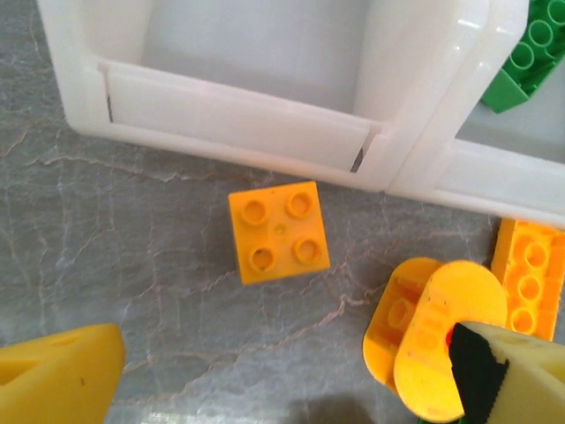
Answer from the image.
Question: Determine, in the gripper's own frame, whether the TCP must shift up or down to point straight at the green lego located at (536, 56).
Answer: up

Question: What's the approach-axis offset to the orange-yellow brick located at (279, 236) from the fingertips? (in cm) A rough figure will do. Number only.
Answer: 4

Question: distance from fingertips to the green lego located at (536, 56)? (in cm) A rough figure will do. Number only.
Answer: 18

